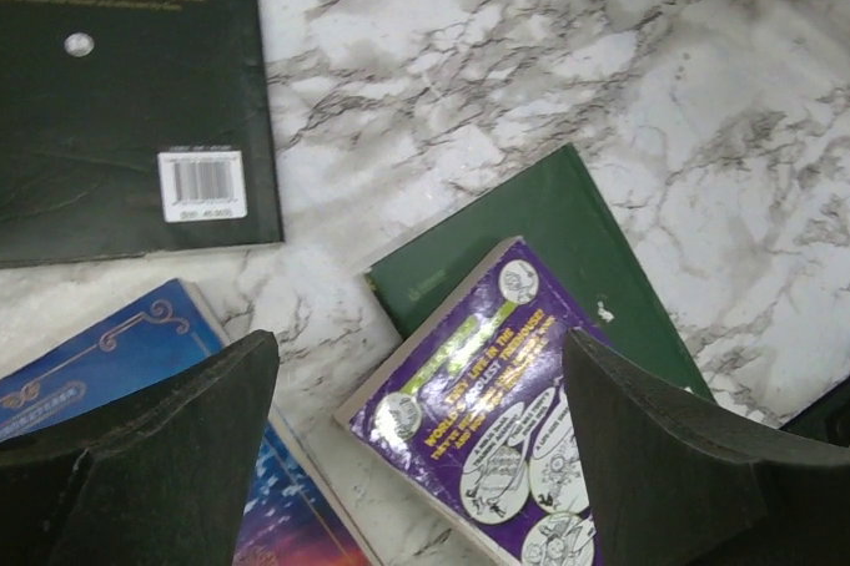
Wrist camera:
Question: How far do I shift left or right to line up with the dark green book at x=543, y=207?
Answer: Right by 66 millimeters.

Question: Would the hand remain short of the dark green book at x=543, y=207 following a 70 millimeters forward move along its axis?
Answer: Yes.

